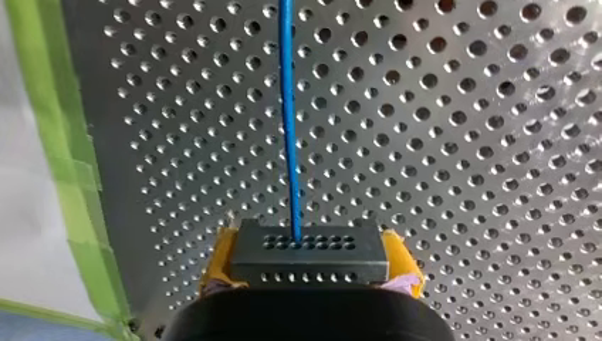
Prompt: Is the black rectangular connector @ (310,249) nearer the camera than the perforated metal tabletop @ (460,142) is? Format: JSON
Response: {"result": true}

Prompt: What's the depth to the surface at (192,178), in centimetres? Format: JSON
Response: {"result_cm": 31.5}

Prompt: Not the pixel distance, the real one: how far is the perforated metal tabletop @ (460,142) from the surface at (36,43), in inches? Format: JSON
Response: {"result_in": 10.8}

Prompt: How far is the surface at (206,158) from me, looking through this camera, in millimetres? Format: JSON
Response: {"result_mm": 300}

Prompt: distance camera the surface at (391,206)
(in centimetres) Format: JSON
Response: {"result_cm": 29.1}

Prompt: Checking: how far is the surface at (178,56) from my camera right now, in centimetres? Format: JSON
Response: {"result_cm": 26.0}

